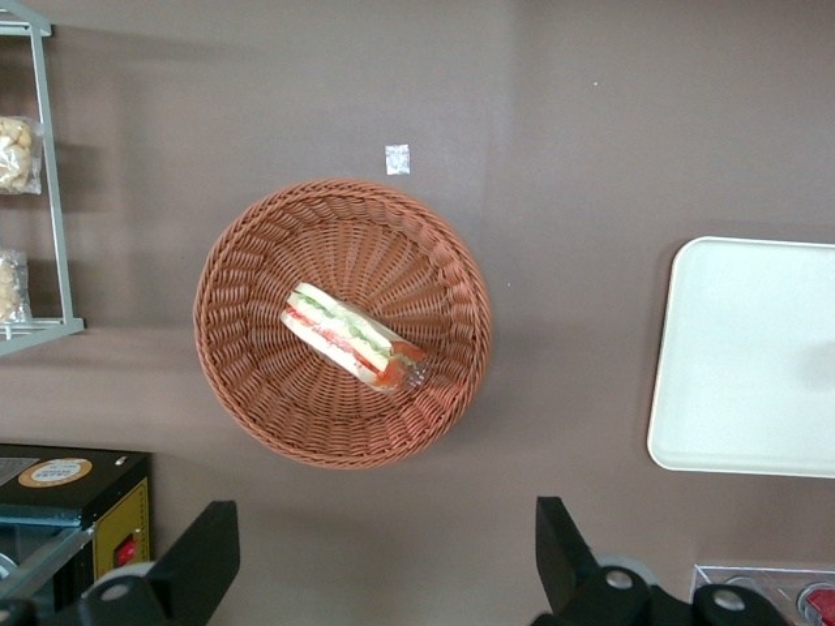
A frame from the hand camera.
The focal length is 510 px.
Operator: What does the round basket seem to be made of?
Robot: It seems to be made of woven wicker.
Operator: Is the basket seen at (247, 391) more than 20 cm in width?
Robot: yep
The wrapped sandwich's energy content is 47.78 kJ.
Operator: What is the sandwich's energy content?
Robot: 47.78 kJ
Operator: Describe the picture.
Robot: A wrapped sandwich lies in a round woven basket on a grey-brown surface, with a white tray to the right, a rack and a machine to the left, and black gripper fingers at the bottom.
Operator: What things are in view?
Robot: Basket, wrapped sandwich, white tray, rack with bagged items, black-and-yellow machine, gripper
